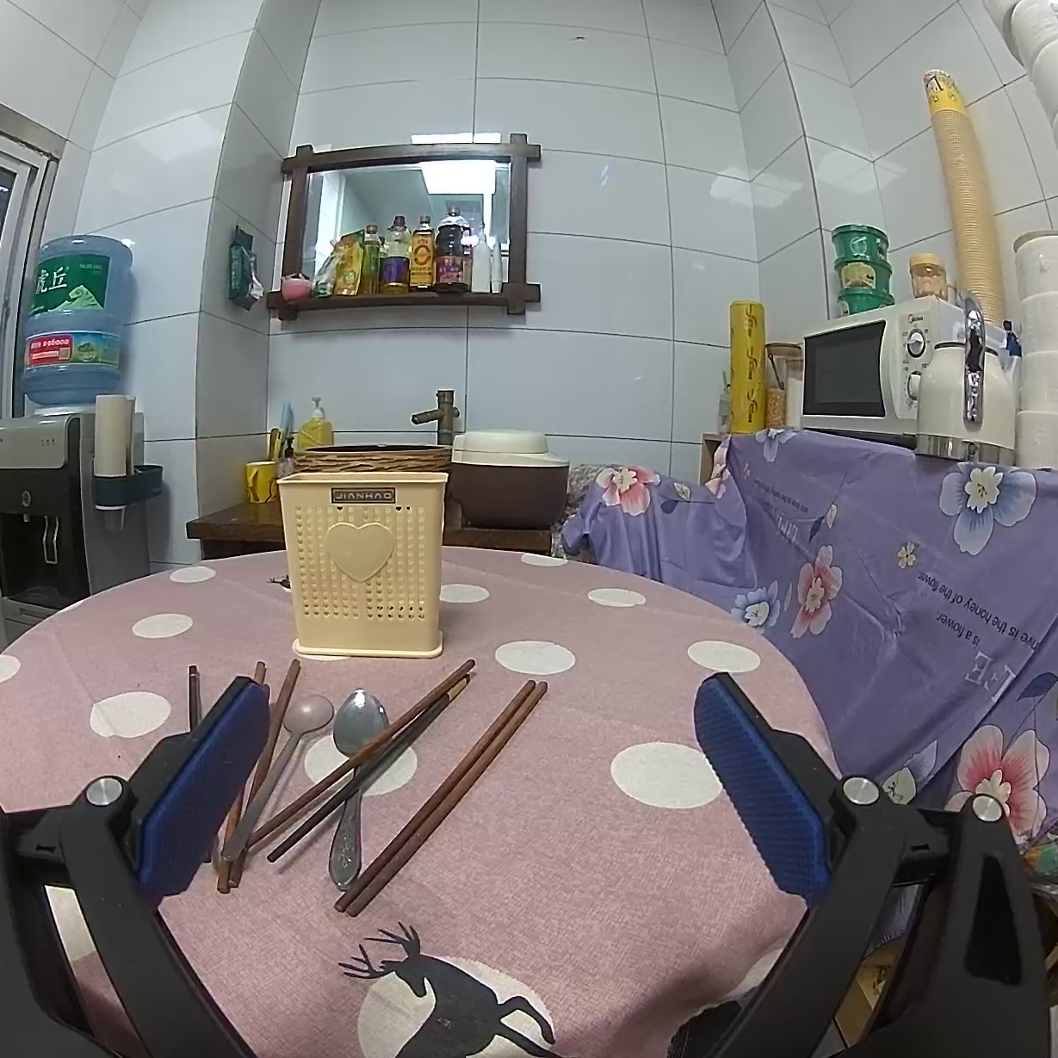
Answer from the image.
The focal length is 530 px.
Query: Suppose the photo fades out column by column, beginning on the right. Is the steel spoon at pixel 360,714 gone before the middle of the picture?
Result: no
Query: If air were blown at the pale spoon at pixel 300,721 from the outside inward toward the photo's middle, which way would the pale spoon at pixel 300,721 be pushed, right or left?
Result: right
